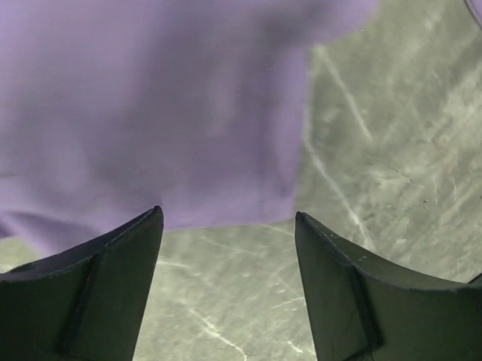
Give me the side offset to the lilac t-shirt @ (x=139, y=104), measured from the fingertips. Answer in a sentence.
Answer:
In the left-right direction, the lilac t-shirt @ (x=139, y=104) is displaced from the claw by 3.9 cm to the left.
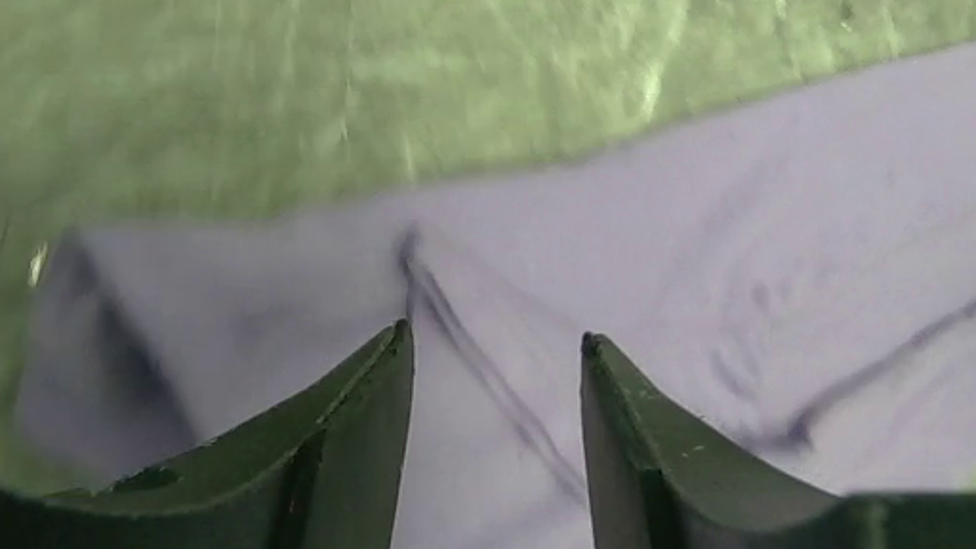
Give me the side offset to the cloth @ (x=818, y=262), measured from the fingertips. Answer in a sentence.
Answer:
In the left-right direction, the cloth @ (x=818, y=262) is displaced from the claw by 15.0 cm to the right.
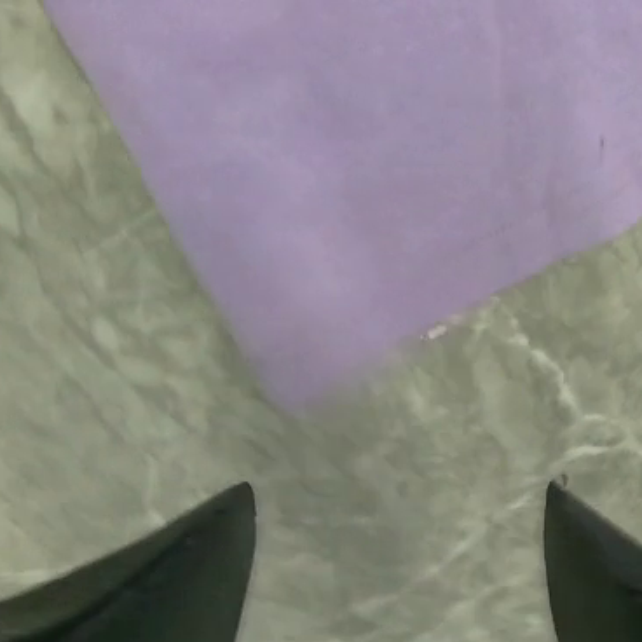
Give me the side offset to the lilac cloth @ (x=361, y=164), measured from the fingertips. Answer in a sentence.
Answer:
In the left-right direction, the lilac cloth @ (x=361, y=164) is displaced from the claw by 1.1 cm to the left.
